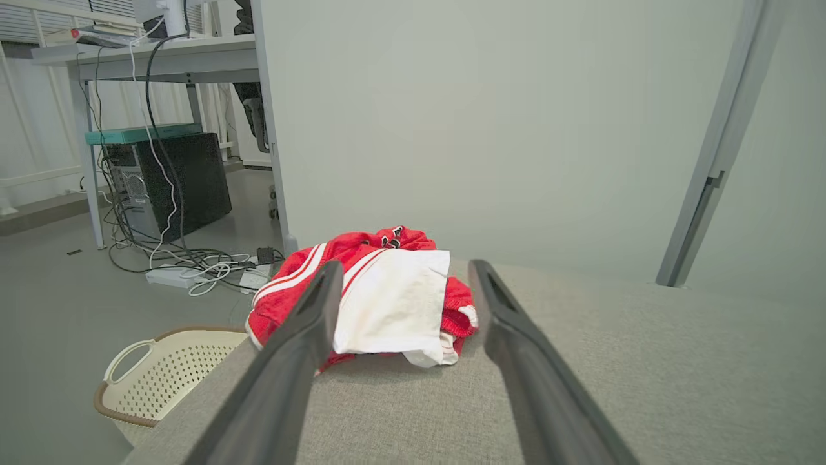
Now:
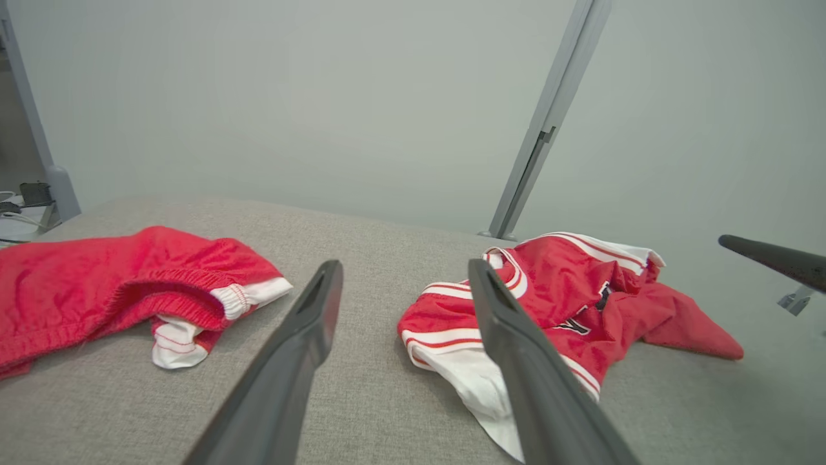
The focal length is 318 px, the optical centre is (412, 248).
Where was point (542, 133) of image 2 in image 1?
[709, 178]
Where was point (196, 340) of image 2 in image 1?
[453, 345]
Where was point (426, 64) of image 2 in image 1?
[578, 132]
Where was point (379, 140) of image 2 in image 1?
[534, 201]
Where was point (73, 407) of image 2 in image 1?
[386, 382]
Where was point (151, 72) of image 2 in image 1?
[361, 167]
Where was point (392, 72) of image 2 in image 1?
[546, 143]
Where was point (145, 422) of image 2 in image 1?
[433, 396]
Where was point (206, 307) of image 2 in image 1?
[455, 322]
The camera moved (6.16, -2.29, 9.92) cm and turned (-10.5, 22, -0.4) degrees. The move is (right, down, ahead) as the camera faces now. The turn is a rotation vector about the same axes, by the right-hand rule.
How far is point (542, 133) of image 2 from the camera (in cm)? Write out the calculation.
In image 1: (709, 178)
Lens distortion: too large to triangulate
Estimated depth: about 66.7 cm
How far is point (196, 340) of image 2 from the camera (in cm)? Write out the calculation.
In image 1: (453, 345)
Lens distortion: small
With the camera's turn undone = (453, 345) rotated by (10.5, -22, 0.4) degrees = (329, 285)
Disparity in x = 329 - 196 = 133 px
Pixels from centre = 329 - 412 = -83 px
Depth = (focal length * move right - pixels from centre * move ahead) / disparity = (318 * 6.16 - (-83) * 9.92) / 133 = (1958.88 - (-823.36)) / 133 = 2782.24 / 133 = 20.9 cm
